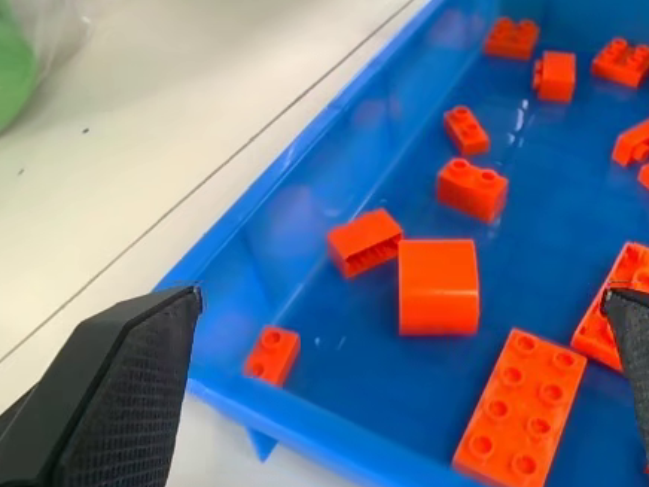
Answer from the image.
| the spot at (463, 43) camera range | 35.4 cm |
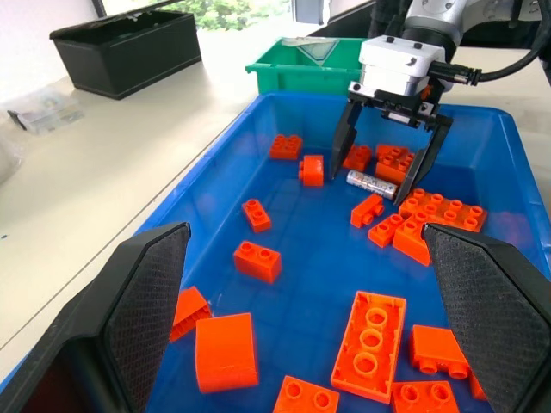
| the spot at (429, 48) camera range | 22.3 cm |
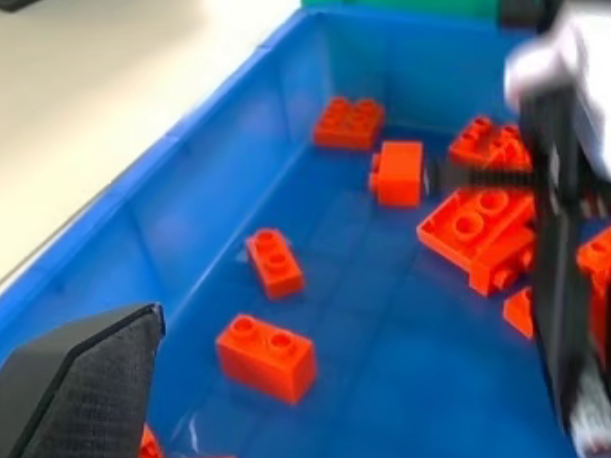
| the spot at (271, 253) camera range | 28.0 cm |
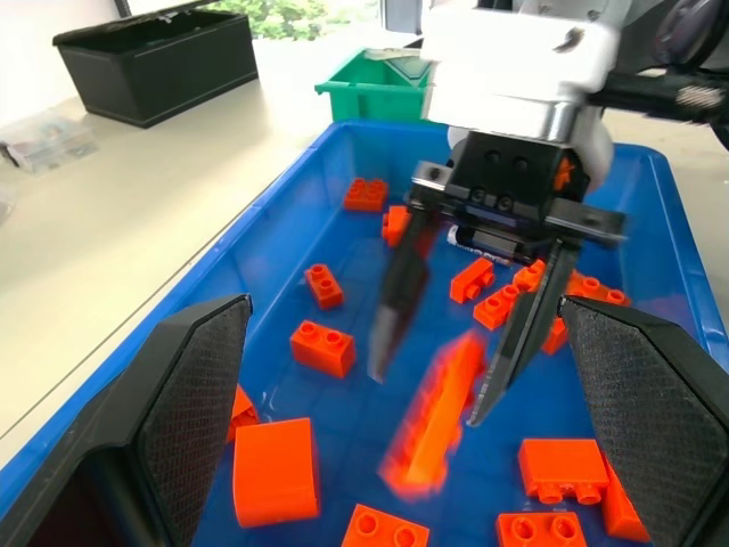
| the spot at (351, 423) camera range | 21.0 cm |
